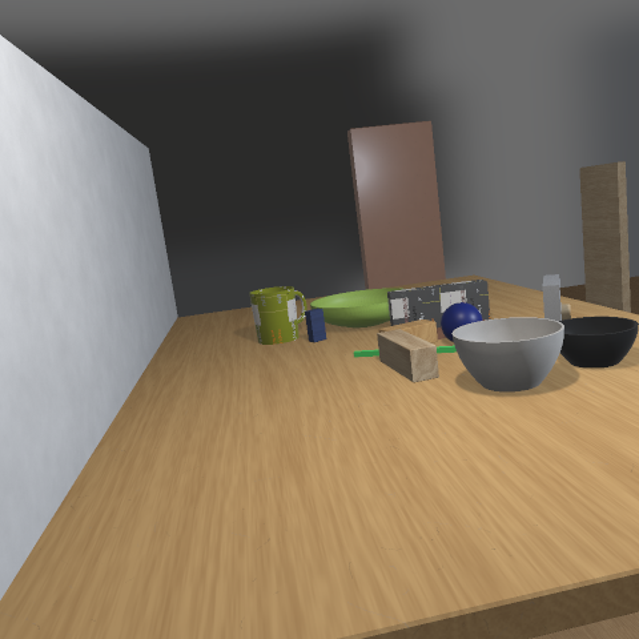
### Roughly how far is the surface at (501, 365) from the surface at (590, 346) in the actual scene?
14 centimeters.

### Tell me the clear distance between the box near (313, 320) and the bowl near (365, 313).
2 centimeters.

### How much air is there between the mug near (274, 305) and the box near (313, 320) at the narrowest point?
4 centimeters.

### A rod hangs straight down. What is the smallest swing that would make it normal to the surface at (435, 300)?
90 degrees.

